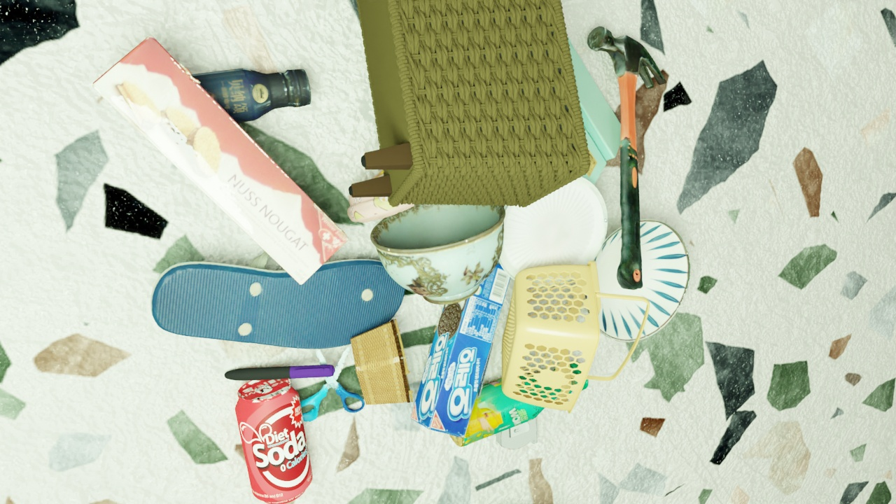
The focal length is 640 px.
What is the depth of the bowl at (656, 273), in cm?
92.0
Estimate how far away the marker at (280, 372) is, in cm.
76.8
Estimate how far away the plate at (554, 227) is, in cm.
81.9
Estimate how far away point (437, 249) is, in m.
0.720
